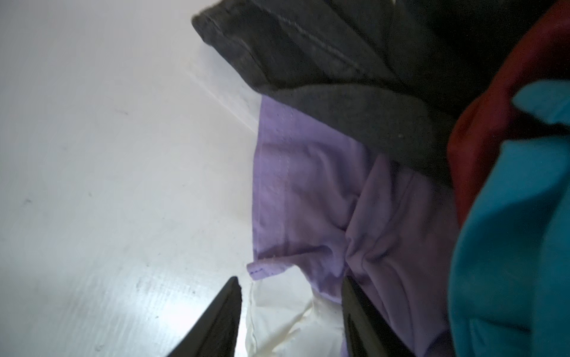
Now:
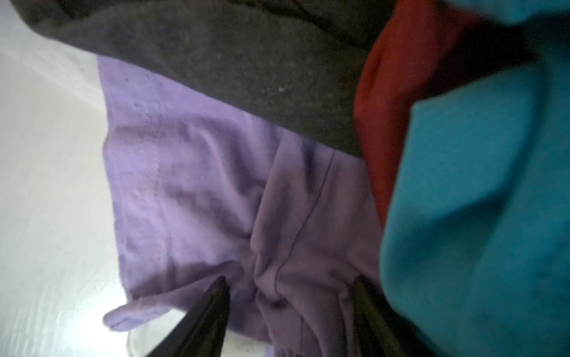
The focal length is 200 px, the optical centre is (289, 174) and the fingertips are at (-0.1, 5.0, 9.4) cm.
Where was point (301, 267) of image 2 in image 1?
[381, 255]
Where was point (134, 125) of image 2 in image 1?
[274, 143]
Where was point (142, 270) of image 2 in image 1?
[268, 240]
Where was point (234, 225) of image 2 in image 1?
[333, 219]
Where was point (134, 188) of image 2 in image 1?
[270, 184]
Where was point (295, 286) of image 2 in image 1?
[375, 268]
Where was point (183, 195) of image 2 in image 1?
[302, 193]
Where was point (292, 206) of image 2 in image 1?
[379, 211]
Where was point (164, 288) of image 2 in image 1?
[280, 254]
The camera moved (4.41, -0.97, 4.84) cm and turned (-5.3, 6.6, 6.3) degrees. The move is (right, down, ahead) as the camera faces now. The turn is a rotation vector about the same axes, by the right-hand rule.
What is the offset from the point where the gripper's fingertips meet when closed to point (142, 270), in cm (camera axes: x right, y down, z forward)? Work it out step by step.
In image 1: (268, 240)
Lens distortion: small
Corrected for the turn = (268, 240) rotated by (5.3, -6.6, -6.3) degrees = (252, 224)
Disparity in x = 252 - 142 = 110 px
Pixels from centre = 252 - 289 = -37 px
Depth = (focal length * move right - pixels from centre * move ahead) / disparity = (200 * 4.41 - (-37) * 4.84) / 110 = (882 - (-179.08)) / 110 = 1061.08 / 110 = 9.6 cm
Right of the camera ≈ -7.1 cm
Down from the camera ≈ 4.4 cm
From the fingertips = (right, down, depth) - fingertips = (-7.1, 4.4, 9.6) - (-0.1, 5.0, 9.4) = (-7.0, -0.6, 0.2) cm
Between the fingers? no
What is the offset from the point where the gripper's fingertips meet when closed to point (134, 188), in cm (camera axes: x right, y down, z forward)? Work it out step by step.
In image 1: (270, 184)
Lens distortion: small
Corrected for the turn = (270, 184) rotated by (5.3, -6.6, -6.3) degrees = (247, 169)
Disparity in x = 247 - 134 = 113 px
Pixels from centre = 247 - 289 = -42 px
Depth = (focal length * move right - pixels from centre * move ahead) / disparity = (200 * 4.41 - (-42) * 4.84) / 113 = (882 - (-203.28)) / 113 = 1085.28 / 113 = 9.6 cm
Right of the camera = (x - centre x) * depth / focal length = (134 - 289) * 9.6 / 200 = -7.4 cm
Down from the camera = (y - centre y) * depth / focal length = (188 - 174) * 9.6 / 200 = 0.7 cm
From the fingertips = (right, down, depth) - fingertips = (-7.4, 0.7, 9.6) - (-0.1, 5.0, 9.4) = (-7.3, -4.3, 0.2) cm
Between the fingers? no
